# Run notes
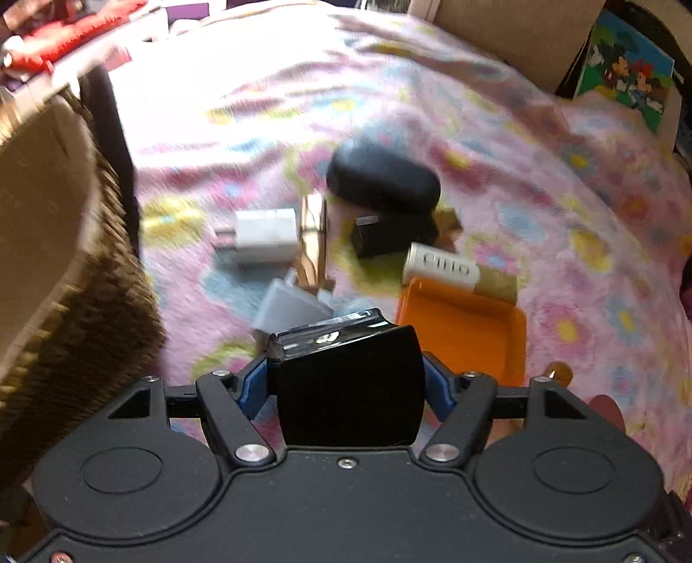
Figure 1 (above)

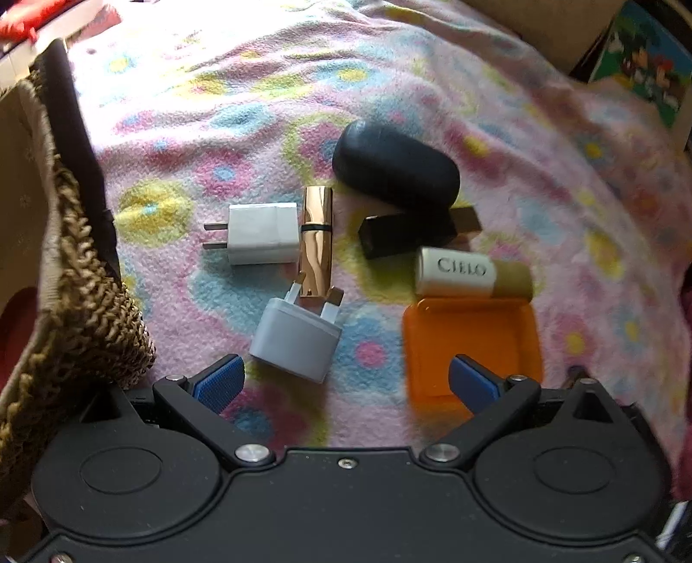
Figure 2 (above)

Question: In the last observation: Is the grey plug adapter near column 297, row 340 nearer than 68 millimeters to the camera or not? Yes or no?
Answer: no

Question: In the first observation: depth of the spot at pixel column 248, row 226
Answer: The camera sees the spot at pixel column 248, row 226 at a depth of 201 millimeters.

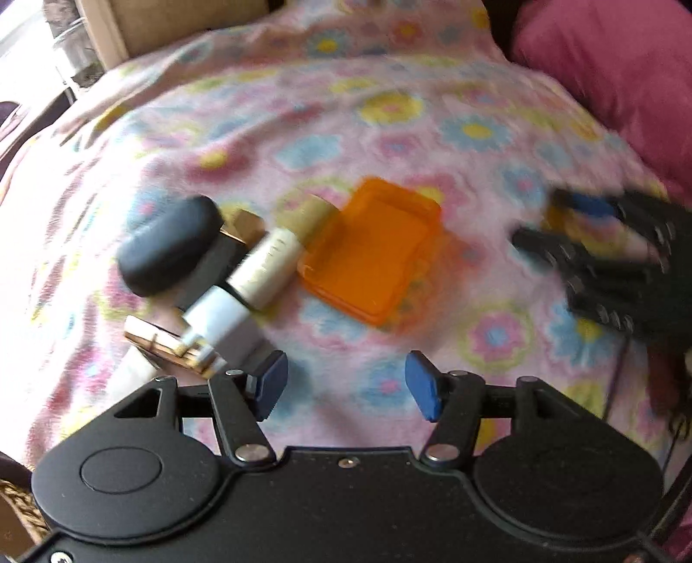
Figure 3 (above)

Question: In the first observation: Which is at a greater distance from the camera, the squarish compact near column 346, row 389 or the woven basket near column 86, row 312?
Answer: Given the squarish compact near column 346, row 389 and the woven basket near column 86, row 312, the farther one from the lens is the squarish compact.

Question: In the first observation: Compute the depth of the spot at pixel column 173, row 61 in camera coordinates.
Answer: Along the camera's viewing axis, the spot at pixel column 173, row 61 is 372 millimeters out.

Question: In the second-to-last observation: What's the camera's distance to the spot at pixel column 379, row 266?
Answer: In camera coordinates, the spot at pixel column 379, row 266 has a depth of 200 millimeters.

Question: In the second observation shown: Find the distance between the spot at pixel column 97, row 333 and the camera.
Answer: The range from the camera to the spot at pixel column 97, row 333 is 71 millimeters.

